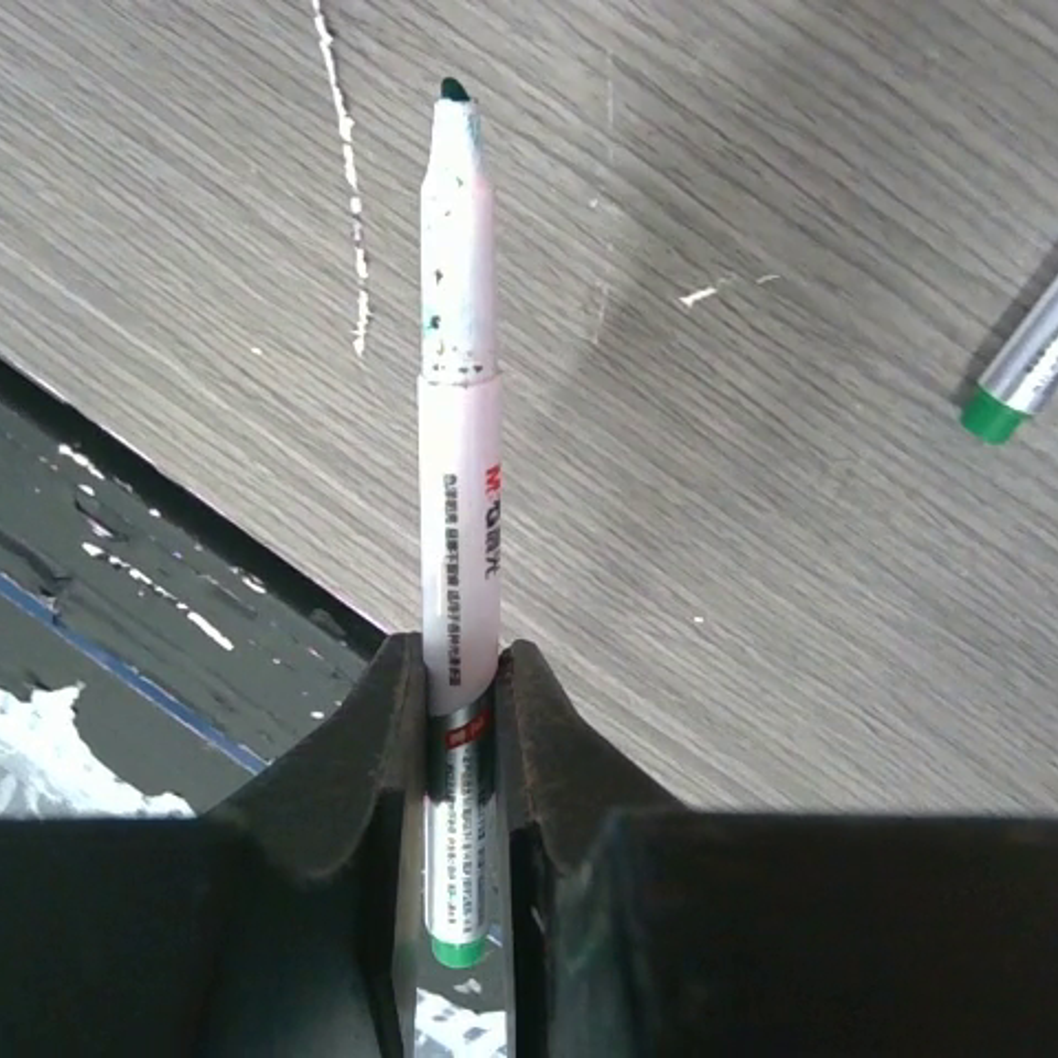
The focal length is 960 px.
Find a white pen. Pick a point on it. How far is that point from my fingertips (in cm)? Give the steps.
Where the fingertips would meet: at (458, 657), depth ~ 14.9 cm
White pen: at (459, 375), depth ~ 11.8 cm
Ahead = object depth - fingertip depth = 11.8 - 14.9 = -3.1 cm
Right of the fingertips ~ 0.1 cm
Down from the fingertips ~ -3.8 cm
Straight-line distance = sqrt(ahead**2 + right**2 + down**2) = sqrt((-3.1)**2 + 0.1**2 + (-3.8)**2) = 4.9 cm
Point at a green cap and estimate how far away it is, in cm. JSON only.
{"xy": [992, 419], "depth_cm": 16.1}
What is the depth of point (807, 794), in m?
0.224
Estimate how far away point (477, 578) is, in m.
0.131
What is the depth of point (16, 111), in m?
0.206
